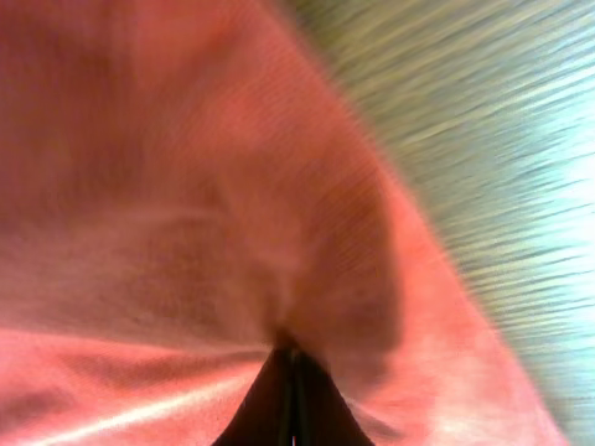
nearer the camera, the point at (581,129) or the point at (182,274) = point at (581,129)
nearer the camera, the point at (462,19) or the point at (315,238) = point at (462,19)
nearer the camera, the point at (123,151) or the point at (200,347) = point at (123,151)
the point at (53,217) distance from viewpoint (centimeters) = 9.9
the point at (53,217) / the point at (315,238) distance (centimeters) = 6.6
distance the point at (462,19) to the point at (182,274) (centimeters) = 8.1
